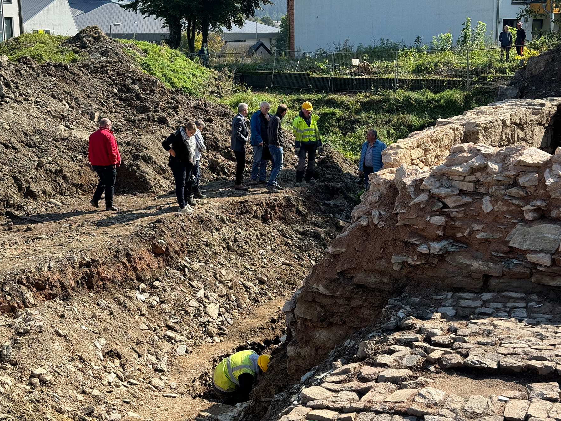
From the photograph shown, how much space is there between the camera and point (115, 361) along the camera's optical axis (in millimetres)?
7313

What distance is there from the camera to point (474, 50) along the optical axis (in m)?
21.3

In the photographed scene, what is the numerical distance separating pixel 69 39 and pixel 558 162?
46.5 feet

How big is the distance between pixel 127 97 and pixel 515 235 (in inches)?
404

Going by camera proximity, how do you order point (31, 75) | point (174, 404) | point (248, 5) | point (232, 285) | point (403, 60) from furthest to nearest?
point (248, 5)
point (403, 60)
point (31, 75)
point (232, 285)
point (174, 404)

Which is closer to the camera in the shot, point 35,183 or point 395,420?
point 395,420

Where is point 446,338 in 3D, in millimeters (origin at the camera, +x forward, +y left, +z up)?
(4868, -1266, -975)

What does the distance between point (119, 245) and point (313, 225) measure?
13.9 feet

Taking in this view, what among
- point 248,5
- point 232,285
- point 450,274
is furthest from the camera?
point 248,5

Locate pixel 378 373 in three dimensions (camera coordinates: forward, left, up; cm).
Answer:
(458, -70, -117)

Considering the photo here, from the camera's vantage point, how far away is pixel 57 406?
249 inches

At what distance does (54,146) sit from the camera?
36.4ft

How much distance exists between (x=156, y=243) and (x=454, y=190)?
456cm

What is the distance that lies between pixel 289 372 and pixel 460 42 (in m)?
21.1

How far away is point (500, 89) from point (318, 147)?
7.57 metres

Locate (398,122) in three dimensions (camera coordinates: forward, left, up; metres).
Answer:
(18.42, -3.42, 2.54)

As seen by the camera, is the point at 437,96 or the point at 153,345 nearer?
the point at 153,345

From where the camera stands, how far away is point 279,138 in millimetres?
11221

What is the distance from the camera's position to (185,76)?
17230mm

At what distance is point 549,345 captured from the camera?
15.1 ft

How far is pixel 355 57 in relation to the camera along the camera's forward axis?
24395mm

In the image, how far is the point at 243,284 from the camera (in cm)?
965

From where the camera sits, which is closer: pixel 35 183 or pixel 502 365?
pixel 502 365
